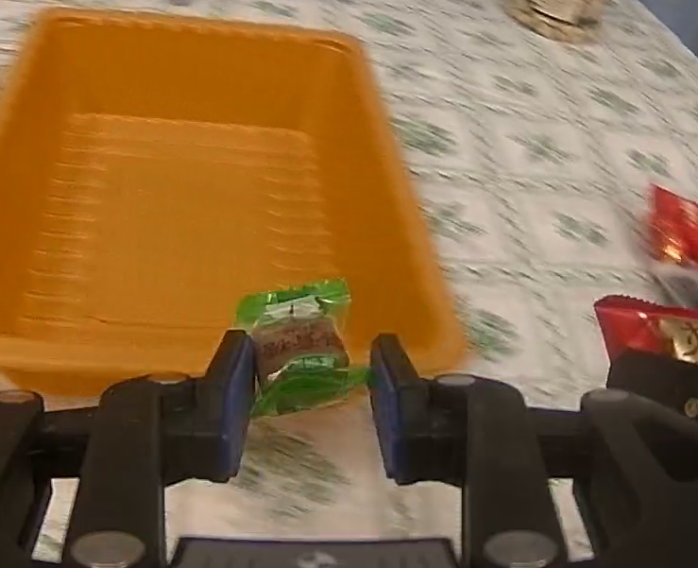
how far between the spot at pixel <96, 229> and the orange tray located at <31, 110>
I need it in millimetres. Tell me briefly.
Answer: About 74 mm.
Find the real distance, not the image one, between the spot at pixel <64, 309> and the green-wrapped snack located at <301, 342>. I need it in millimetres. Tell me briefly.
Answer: approx 209 mm
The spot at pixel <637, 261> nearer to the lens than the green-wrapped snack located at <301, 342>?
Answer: no
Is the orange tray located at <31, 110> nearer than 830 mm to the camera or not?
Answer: yes
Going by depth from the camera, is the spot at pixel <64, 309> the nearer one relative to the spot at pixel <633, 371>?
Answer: no
